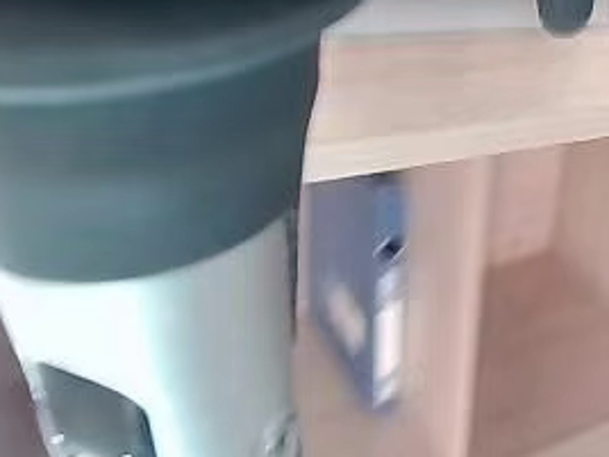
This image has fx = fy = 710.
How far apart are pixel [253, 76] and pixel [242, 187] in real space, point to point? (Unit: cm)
1.2 cm
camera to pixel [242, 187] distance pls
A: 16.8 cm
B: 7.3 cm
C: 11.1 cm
B
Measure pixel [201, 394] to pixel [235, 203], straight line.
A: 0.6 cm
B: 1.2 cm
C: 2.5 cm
C
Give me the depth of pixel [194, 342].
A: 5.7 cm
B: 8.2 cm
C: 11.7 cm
B
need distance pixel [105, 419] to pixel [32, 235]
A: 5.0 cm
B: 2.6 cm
B
